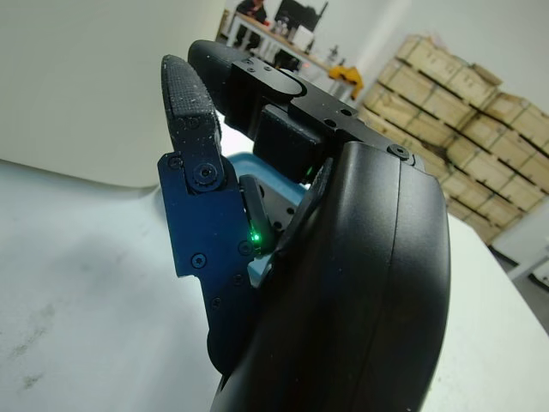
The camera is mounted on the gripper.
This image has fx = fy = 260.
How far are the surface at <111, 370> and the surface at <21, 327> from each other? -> It comes to 5.0cm.
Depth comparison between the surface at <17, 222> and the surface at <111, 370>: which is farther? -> The surface at <17, 222>, I'd say.
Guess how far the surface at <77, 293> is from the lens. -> Depth: 14.9cm.
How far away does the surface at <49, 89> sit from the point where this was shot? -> Around 15.2cm.
